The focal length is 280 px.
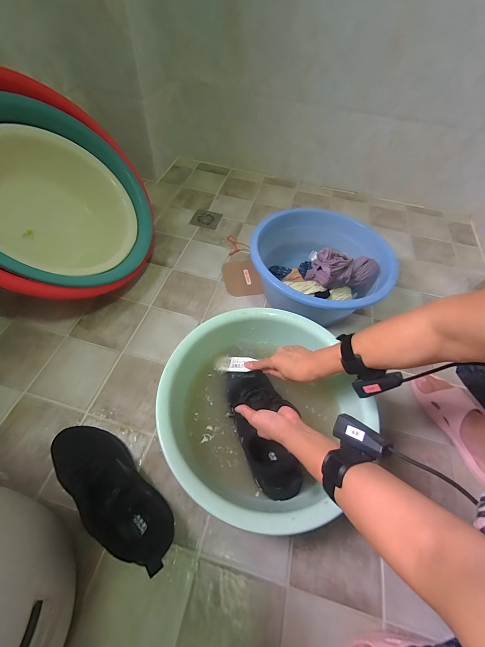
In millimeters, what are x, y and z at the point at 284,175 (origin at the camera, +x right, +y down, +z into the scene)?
(186, -671, 1223)

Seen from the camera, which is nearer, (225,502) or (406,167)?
(225,502)

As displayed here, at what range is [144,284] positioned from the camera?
81.8 cm

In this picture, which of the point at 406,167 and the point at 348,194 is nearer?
the point at 406,167

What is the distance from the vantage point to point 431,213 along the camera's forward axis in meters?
1.16

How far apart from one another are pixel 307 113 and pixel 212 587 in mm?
1399

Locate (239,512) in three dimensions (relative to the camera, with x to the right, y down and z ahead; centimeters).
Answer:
(-0.6, 27.4, 42.4)

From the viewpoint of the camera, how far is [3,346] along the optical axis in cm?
66.8

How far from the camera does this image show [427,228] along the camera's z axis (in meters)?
1.11

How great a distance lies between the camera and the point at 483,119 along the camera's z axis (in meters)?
0.91

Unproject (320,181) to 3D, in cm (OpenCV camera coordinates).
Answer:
(34.0, -63.1, 120.3)

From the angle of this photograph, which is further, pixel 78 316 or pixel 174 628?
pixel 78 316

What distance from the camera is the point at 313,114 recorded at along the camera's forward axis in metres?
1.04

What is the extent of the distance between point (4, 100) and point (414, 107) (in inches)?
46.14

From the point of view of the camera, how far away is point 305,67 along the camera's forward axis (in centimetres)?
93.0

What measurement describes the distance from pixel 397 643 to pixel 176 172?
1433 millimetres

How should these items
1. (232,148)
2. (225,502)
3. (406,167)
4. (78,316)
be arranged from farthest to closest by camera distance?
(232,148) → (406,167) → (78,316) → (225,502)

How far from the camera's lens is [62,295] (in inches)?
23.77

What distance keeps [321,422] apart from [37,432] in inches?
22.68

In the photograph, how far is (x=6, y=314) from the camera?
71.1 cm

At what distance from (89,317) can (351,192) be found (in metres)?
1.15

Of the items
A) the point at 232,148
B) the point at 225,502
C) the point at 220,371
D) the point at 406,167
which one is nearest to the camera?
the point at 225,502

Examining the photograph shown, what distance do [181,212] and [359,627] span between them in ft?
3.70
